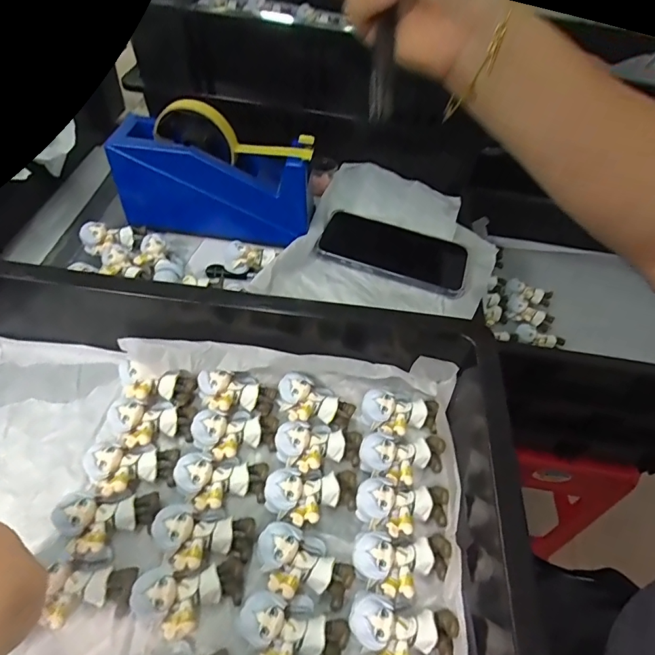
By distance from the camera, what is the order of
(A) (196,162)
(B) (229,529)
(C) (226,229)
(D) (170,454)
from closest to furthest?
(B) (229,529) → (D) (170,454) → (A) (196,162) → (C) (226,229)

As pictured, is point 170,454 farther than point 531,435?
No

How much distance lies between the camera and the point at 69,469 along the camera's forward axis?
307 millimetres

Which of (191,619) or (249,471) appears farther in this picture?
(249,471)

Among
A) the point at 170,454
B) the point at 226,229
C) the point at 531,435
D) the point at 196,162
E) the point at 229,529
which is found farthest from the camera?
the point at 531,435

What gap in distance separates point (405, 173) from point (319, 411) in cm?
33.6

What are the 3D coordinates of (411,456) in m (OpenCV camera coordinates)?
(0.061, 0.094, 0.313)

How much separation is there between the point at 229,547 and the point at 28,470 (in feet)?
0.523

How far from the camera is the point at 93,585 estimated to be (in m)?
0.251

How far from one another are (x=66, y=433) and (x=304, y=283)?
0.782ft

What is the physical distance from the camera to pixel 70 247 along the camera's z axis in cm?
45.0

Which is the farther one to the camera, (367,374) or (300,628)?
(367,374)

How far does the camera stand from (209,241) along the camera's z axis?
1.559ft

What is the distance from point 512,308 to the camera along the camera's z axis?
0.601 metres

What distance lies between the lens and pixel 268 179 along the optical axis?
44.2 centimetres

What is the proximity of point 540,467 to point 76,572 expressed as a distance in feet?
2.119

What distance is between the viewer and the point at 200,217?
1.522 feet

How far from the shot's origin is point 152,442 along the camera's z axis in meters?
0.320

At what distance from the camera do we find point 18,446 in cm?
31.6

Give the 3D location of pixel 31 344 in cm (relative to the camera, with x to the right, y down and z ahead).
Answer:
(-25.0, 1.4, 36.3)

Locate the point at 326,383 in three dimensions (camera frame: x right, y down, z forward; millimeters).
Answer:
(-1, 47, 359)

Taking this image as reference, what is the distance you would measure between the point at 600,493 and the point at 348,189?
646mm

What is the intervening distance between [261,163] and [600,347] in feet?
2.063
